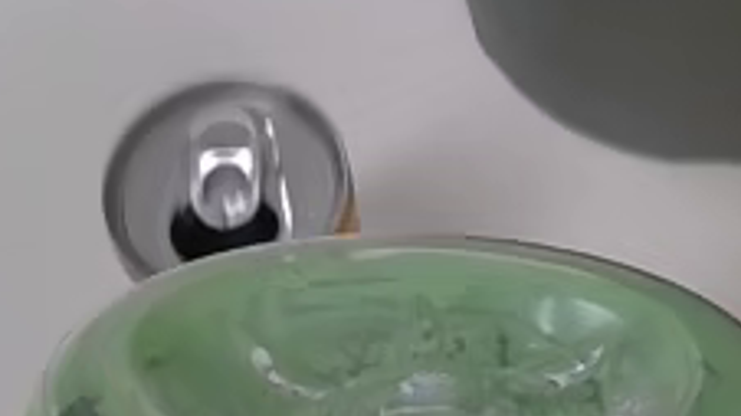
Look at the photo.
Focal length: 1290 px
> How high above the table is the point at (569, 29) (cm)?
Roughly 5.0 centimetres.
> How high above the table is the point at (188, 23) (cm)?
Roughly 0.0 centimetres.
